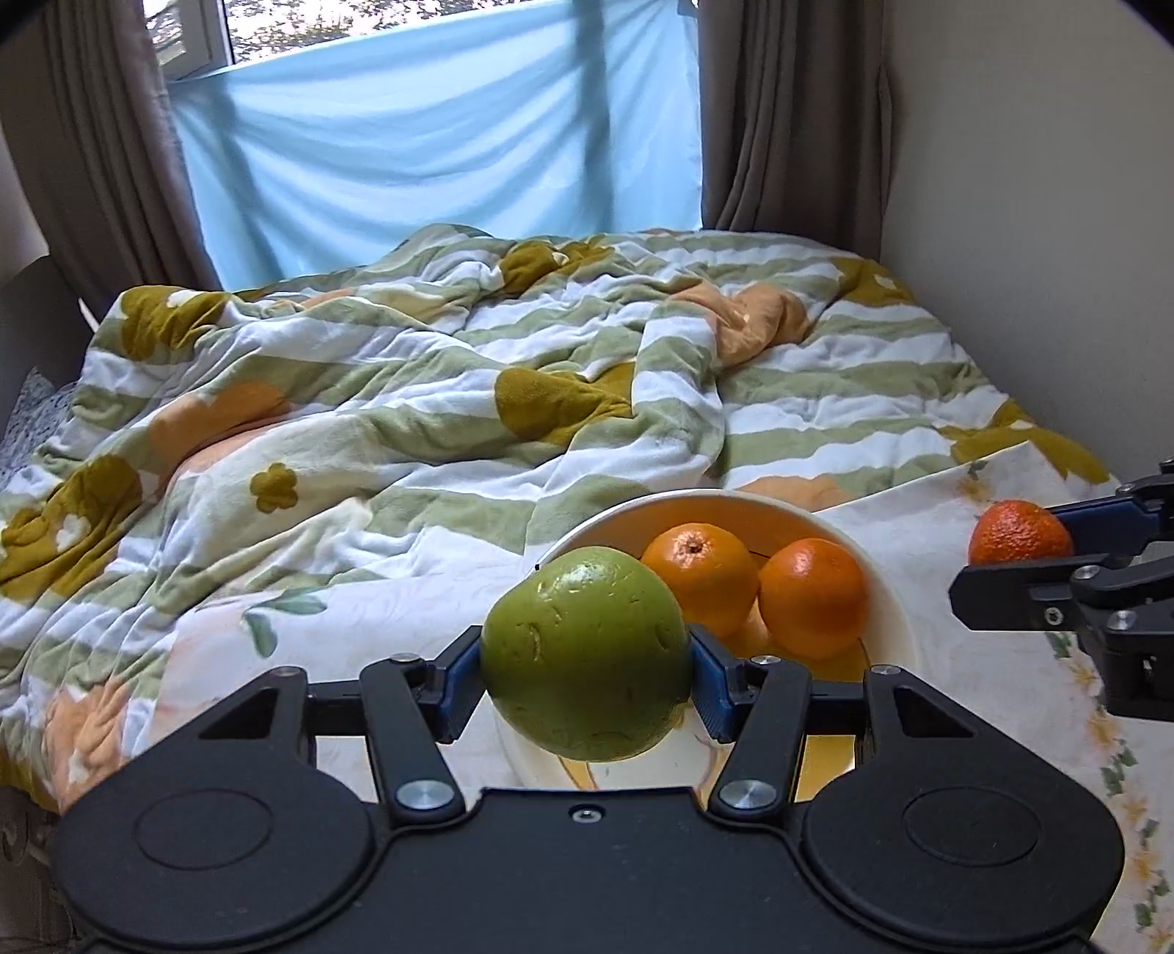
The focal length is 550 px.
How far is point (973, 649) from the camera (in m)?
0.246
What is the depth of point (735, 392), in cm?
71.6
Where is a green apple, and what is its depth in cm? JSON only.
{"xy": [585, 650], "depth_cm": 11.1}
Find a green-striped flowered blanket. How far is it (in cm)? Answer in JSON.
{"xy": [478, 392], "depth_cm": 64.9}
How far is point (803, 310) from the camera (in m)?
0.794
